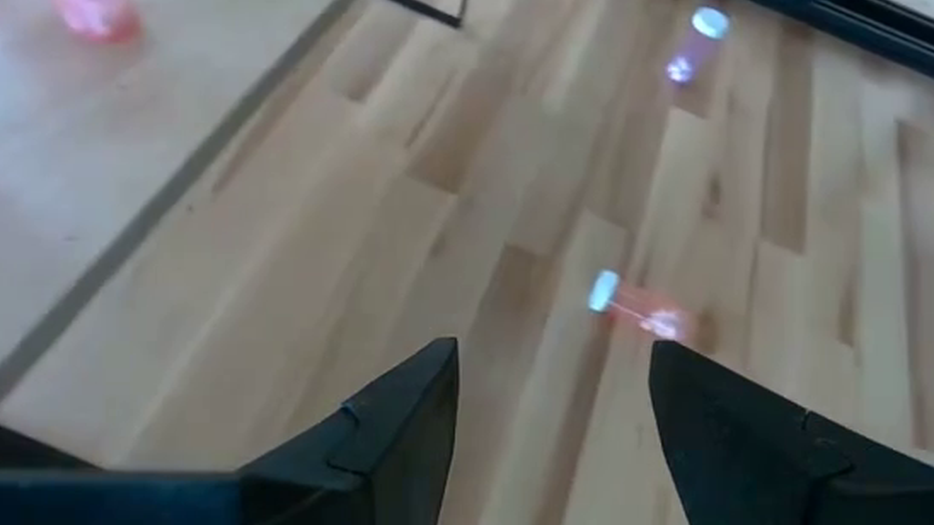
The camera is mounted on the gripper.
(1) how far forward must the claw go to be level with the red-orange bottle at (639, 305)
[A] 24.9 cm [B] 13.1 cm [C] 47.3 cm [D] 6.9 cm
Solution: [A] 24.9 cm
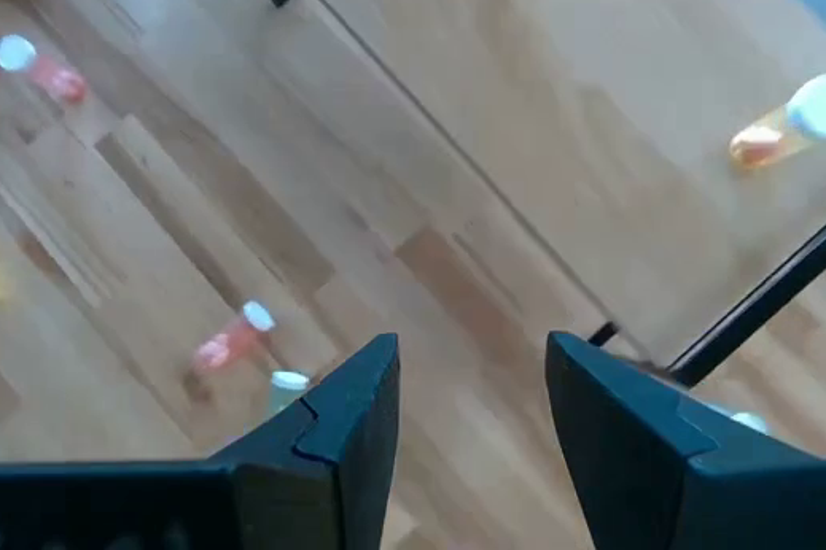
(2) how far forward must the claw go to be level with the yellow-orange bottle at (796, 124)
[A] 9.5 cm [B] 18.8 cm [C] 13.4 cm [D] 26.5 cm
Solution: [C] 13.4 cm
